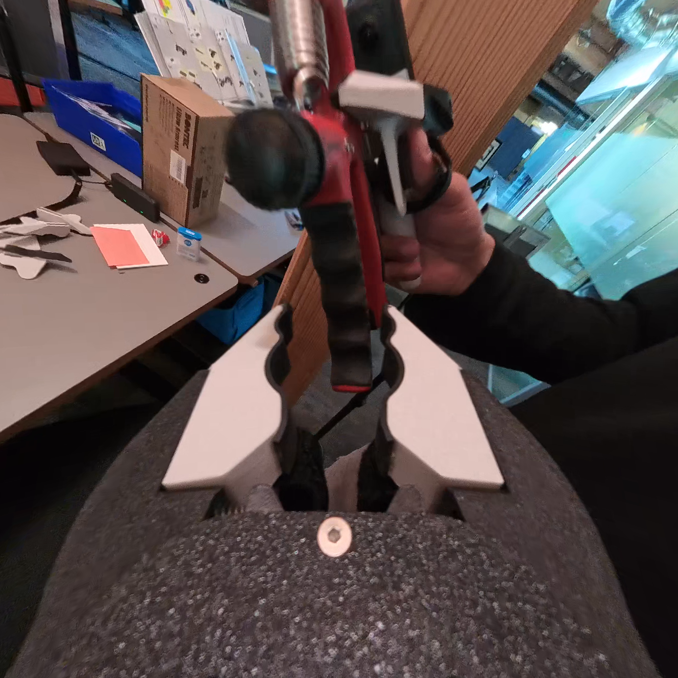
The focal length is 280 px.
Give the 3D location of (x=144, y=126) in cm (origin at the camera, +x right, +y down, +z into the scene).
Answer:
(-44.1, -48.2, 64.5)

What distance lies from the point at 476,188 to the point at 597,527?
3241 millimetres

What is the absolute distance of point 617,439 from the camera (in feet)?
0.618

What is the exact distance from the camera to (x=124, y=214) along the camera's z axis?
28.36 inches

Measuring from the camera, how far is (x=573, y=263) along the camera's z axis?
302.3 cm

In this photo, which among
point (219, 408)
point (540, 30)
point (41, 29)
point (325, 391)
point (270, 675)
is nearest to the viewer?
point (270, 675)

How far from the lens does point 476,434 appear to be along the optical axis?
7.3cm

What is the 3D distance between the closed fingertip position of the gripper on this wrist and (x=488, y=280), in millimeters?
175

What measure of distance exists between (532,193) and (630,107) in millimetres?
1131

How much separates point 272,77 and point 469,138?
4.271 feet

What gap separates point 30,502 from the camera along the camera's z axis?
1.562 ft

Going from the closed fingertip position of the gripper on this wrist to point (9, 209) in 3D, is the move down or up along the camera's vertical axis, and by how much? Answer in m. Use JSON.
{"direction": "up", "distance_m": 0.253}

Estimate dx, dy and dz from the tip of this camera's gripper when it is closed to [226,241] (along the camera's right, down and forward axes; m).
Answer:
(-0.325, -0.267, 0.669)

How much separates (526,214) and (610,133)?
45.15 inches

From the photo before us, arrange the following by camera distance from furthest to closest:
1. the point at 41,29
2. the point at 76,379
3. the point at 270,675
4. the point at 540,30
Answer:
1. the point at 41,29
2. the point at 76,379
3. the point at 540,30
4. the point at 270,675

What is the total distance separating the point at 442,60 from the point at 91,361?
2.197 feet

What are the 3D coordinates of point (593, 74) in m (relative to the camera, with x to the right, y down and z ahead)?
(3.552, -3.695, 3.971)

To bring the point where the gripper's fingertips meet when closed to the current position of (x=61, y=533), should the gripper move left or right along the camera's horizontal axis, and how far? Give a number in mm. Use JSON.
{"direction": "left", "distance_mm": 457}

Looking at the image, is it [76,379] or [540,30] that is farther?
[76,379]

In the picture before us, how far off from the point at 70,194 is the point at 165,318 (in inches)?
16.36

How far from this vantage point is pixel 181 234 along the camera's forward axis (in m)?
0.673

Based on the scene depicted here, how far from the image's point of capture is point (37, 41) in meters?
0.763

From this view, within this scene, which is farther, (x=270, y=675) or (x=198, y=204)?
(x=198, y=204)

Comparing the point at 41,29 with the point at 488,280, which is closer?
the point at 488,280

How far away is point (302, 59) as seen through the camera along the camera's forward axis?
0.087m

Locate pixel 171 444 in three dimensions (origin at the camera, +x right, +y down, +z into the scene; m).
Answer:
(-0.041, 0.026, 0.070)

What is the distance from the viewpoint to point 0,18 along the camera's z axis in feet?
2.266
